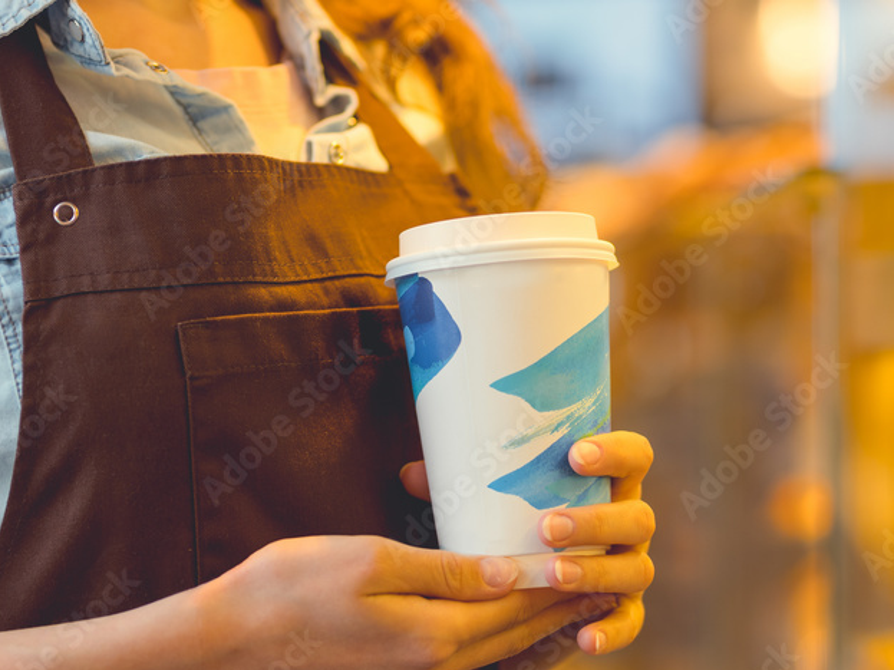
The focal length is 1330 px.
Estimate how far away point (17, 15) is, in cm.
58.6
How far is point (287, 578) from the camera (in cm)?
53.9
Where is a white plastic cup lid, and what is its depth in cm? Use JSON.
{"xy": [500, 241], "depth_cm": 55.3}
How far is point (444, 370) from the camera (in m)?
0.573
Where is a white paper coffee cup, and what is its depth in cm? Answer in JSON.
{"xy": [505, 373], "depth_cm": 56.6}
